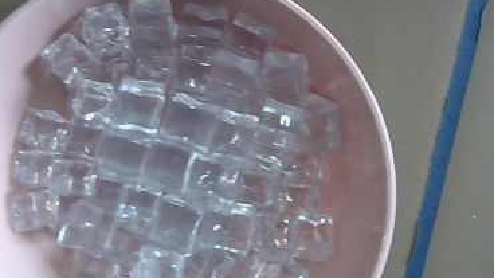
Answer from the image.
the ice at [35, 210] grasp width: 1 inch
the ice at [35, 210] z distance from camera: 13 inches
